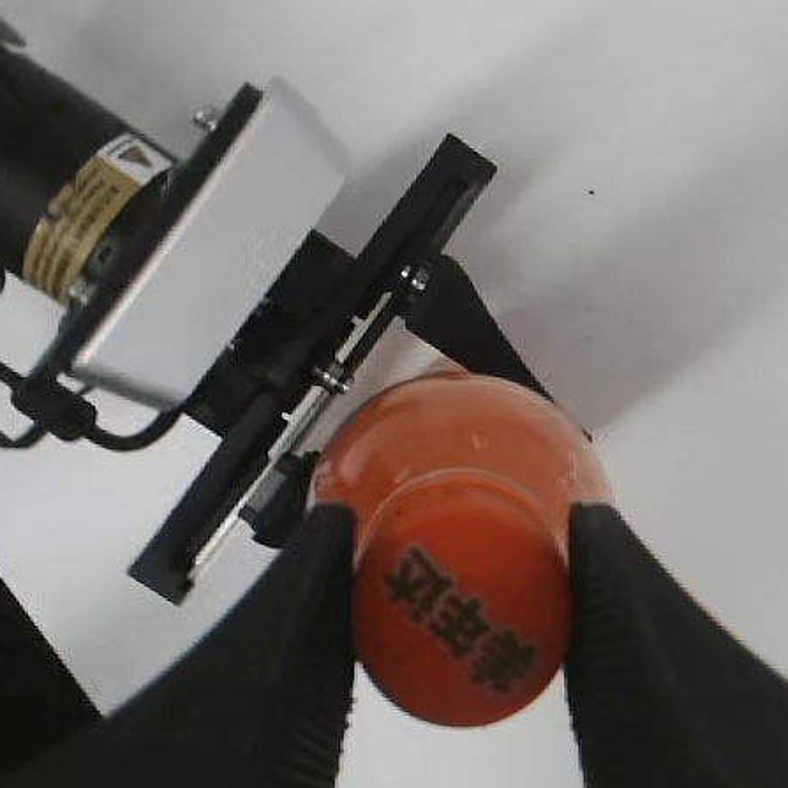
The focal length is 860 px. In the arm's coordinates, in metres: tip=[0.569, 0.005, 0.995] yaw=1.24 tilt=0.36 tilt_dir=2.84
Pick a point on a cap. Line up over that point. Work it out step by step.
Cap: pixel (464, 619)
Going straight down, the gripper lands at: (465, 571)
Error right in the picture ≈ 0.001 m
Error up in the picture ≈ -0.002 m
Picture right, in the arm's axes = (cos(yaw), sin(yaw)) = (cos(1.24), sin(1.24)) = (0.325, 0.946)
Picture up, in the arm's axes = (-sin(yaw), cos(yaw)) = (-0.946, 0.325)
Move = error right × picture right + error up × picture up = 0.001 × (0.325, 0.946) + (-0.002) × (-0.946, 0.325) = (0.002, 0.000) m
Target = tip + move = (0.569, 0.005) + (0.002, 0.000) = (0.571, 0.005) m
Distance to move = √(0.002² + 0.000²) = 0.002 m
Lined up before moving (within 0.02 m)? 0.002 < 0.02, so yes
